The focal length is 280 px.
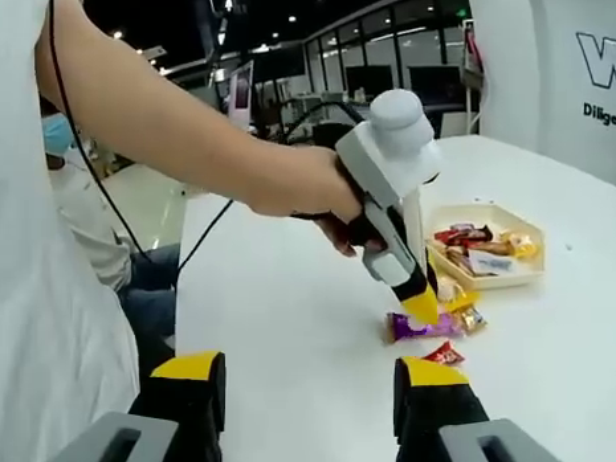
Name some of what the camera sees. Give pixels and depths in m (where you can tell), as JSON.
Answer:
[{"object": "tray", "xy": [523, 273]}, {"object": "red candy", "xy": [441, 356], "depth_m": 0.230}, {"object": "purple candy", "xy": [412, 326], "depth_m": 0.261}]

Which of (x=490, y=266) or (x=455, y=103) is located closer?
(x=490, y=266)

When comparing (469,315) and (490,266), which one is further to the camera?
(490,266)

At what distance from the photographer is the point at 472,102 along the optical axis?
2087mm

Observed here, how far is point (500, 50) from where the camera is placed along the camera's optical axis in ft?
5.230

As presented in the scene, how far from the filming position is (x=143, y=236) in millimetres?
2372

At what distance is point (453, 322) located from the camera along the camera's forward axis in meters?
0.261

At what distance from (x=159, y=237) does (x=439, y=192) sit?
7.828 ft

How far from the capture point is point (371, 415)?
201 mm

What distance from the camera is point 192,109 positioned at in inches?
7.26

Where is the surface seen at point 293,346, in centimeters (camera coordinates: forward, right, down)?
(28.7, -1.6, 12.5)

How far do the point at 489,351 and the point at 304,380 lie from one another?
194 millimetres

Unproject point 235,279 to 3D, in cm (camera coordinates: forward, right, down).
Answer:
(40.6, -10.9, 7.4)

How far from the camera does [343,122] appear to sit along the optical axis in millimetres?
2875

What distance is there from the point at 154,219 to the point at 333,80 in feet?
14.075

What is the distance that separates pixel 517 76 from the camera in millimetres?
1558

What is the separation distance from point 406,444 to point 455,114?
270.0 cm

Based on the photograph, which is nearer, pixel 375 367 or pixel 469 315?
pixel 375 367
